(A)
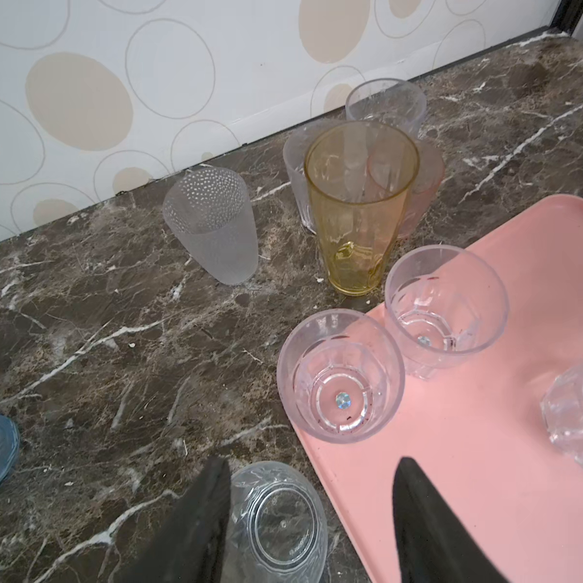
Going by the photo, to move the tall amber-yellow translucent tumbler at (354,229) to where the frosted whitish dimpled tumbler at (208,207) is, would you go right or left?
left

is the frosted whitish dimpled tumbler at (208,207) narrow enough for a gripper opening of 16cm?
yes

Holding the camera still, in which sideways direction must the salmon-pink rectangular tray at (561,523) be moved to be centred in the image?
left

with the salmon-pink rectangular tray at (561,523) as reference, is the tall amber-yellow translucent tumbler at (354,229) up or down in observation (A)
up

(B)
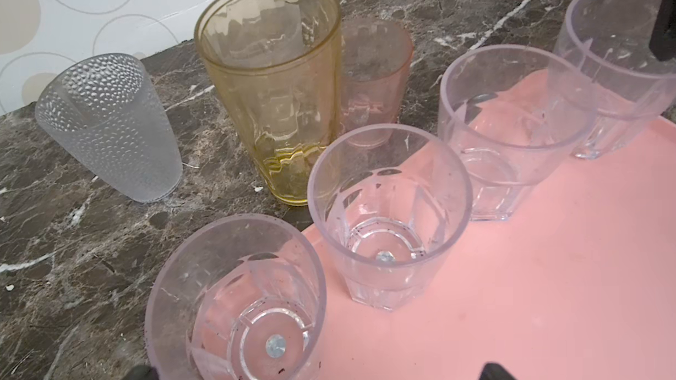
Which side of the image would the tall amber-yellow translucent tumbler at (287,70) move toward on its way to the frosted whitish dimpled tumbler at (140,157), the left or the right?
left

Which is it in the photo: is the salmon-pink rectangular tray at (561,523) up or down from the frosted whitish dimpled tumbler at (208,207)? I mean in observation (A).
down

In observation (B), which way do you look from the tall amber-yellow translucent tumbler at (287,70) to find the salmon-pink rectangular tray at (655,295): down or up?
down

